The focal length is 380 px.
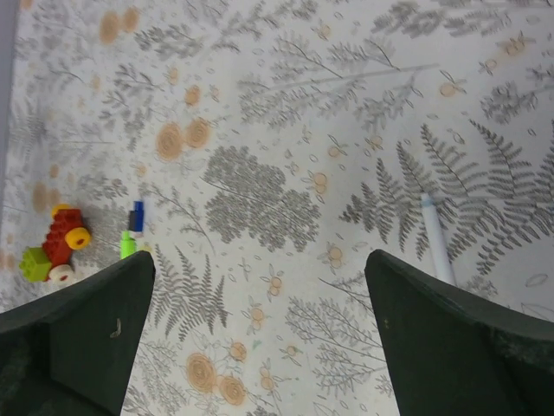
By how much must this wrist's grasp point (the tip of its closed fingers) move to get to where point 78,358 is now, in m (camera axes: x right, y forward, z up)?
(-0.041, -0.062, -0.016)

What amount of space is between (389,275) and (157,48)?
375 millimetres

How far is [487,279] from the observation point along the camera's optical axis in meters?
0.242

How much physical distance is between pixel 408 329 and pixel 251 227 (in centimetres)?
23.6

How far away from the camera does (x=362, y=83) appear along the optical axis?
0.932 ft

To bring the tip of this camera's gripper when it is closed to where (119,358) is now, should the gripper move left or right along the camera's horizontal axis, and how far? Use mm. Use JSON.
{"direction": "left", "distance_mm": 41}

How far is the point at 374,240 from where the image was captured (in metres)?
0.280

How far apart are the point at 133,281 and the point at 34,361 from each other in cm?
5.5

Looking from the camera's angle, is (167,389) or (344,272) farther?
(167,389)

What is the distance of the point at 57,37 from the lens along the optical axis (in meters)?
0.506

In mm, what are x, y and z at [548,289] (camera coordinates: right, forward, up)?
(161, 226, -48)

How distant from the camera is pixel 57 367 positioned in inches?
3.06

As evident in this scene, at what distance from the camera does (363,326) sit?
0.284m

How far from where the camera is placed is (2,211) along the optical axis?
1.975ft

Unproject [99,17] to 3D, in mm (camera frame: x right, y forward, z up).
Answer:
(-219, 453, 235)

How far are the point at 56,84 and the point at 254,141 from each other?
0.353 meters

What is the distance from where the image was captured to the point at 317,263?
0.996 ft

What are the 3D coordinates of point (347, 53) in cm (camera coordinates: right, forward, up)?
(5.4, 29.0, 11.8)

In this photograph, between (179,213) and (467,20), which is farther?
(179,213)

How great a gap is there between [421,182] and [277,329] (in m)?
0.170

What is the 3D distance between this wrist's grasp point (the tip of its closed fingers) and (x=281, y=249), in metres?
0.172

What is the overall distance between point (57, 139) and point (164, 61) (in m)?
0.225

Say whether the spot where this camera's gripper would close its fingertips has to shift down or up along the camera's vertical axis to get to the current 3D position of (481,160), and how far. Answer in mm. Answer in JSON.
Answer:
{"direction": "up", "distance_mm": 50}

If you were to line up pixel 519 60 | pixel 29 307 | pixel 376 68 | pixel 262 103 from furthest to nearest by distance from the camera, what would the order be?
pixel 262 103 → pixel 376 68 → pixel 519 60 → pixel 29 307

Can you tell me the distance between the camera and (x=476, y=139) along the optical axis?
9.65 inches

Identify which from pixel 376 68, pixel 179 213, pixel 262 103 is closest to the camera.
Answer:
pixel 376 68

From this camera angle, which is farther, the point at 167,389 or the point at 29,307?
the point at 167,389
